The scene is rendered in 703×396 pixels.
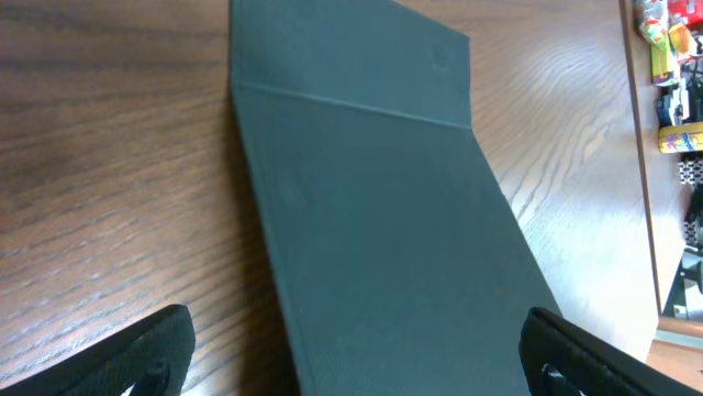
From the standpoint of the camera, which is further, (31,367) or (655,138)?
(655,138)

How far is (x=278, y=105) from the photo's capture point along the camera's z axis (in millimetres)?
181

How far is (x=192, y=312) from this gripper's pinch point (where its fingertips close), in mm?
93

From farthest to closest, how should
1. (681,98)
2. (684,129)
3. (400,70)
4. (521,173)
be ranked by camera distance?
(681,98), (684,129), (521,173), (400,70)

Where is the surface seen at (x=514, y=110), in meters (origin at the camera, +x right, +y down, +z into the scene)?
(0.157, -0.086, 0.347)

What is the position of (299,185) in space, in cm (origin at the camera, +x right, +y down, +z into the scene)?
(-2.7, -0.6, 17.4)

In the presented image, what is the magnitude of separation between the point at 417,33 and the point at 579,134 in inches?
12.75

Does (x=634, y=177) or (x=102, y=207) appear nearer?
(x=102, y=207)

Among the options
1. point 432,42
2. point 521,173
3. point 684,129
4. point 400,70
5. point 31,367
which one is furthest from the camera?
point 684,129

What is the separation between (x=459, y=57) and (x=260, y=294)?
0.237m

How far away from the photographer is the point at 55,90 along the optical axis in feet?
0.413

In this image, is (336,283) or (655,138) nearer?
(336,283)

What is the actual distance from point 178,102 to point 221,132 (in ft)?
0.070

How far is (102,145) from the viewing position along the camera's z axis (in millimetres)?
135

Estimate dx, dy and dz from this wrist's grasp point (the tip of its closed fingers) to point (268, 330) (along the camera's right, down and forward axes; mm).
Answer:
(-42, 32, 82)

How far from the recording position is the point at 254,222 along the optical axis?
0.173 metres

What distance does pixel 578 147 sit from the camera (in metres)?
0.457

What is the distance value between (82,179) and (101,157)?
0.034 feet

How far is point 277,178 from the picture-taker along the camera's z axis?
168 mm

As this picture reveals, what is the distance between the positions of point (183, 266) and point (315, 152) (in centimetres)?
8.3

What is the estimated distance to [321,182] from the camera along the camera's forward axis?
182mm

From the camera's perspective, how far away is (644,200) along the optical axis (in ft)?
2.233

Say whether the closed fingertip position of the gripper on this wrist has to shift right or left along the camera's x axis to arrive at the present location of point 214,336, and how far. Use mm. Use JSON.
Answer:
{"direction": "left", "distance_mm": 62}

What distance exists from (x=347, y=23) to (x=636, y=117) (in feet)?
2.253

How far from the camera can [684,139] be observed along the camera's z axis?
738mm

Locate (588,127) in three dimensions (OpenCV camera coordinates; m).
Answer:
(0.320, -0.097, 0.483)

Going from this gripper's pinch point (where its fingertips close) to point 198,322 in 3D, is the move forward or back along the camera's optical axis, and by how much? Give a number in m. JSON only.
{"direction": "forward", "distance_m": 0.061}
